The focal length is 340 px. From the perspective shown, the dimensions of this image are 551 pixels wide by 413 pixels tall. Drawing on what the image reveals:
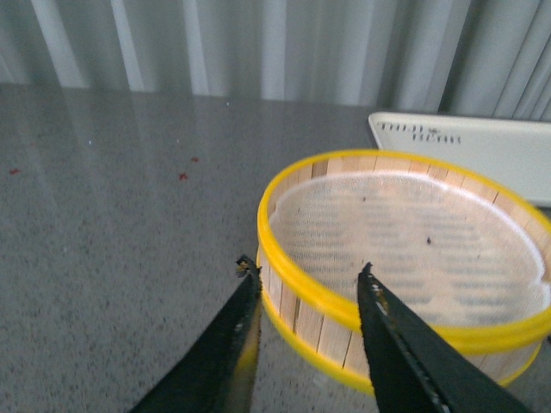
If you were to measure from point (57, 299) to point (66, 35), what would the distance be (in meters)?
0.60

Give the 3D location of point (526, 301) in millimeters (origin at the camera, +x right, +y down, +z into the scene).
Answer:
(168, 60, 228)

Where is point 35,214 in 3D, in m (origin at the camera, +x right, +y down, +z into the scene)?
(-0.255, 0.003, 0.362)

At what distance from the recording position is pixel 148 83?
689 mm

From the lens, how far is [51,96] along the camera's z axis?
72.2cm

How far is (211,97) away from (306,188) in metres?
0.48

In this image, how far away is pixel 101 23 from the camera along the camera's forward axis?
0.64 metres

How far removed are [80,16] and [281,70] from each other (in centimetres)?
38.6

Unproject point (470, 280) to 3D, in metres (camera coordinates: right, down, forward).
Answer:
(0.150, 0.053, 0.263)

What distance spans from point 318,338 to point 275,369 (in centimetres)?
3.8

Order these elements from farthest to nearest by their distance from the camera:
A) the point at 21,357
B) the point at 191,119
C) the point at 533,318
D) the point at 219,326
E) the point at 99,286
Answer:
the point at 191,119
the point at 99,286
the point at 21,357
the point at 533,318
the point at 219,326

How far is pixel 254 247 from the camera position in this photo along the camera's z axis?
0.32 meters

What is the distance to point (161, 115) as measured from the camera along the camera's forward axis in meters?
0.64

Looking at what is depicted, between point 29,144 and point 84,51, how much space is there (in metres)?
0.27

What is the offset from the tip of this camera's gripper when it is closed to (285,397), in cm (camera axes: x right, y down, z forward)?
(-0.3, 9.2, 10.5)

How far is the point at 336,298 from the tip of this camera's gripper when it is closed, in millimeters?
99

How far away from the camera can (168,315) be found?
257mm

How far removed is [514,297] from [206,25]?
62.4cm

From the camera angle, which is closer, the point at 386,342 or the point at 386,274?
the point at 386,342

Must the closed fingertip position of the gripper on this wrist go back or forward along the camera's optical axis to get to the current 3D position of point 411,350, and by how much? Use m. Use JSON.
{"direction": "back", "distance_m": 0.033}

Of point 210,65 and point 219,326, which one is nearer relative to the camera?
point 219,326

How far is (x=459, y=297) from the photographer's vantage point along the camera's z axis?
0.25 m

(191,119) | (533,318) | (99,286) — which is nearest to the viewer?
(533,318)

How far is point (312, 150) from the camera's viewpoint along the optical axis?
0.50m

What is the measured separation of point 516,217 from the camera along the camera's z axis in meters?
0.28

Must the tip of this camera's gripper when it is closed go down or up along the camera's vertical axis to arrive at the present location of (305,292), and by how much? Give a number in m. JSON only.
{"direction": "down", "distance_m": 0.026}
